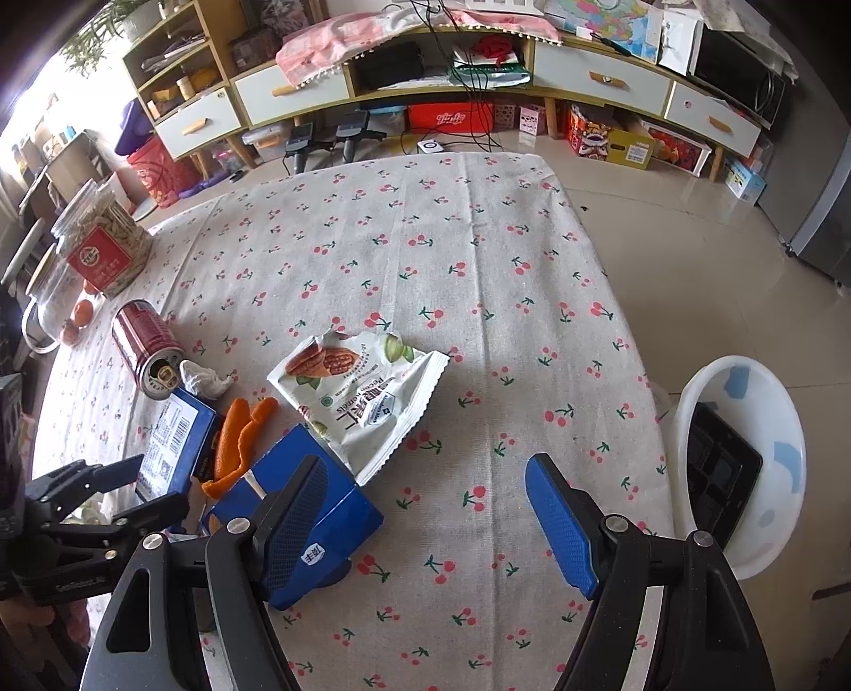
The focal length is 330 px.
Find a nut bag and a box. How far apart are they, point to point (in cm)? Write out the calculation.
Nut bag: at (361, 393), depth: about 18.0 cm
Box: at (176, 441), depth: about 16.5 cm
Difference in the image plane: about 13.2 cm
Depth difference = 18.0 - 16.5 = 1.5 cm
Straight-line distance = sqrt(difference in the image plane^2 + depth difference^2) = sqrt(13.2^2 + 1.5^2) = 13.3 cm
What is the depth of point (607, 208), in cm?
68.0
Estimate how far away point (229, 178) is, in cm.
94.9
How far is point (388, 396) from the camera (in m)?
0.17
